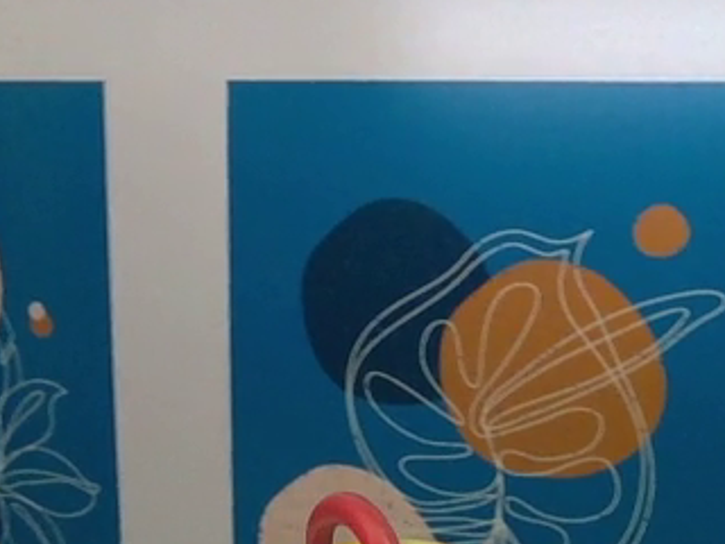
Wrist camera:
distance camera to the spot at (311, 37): 67 cm
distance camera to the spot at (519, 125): 61 cm
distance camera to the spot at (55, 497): 86 cm
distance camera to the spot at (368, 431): 70 cm
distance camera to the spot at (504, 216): 63 cm
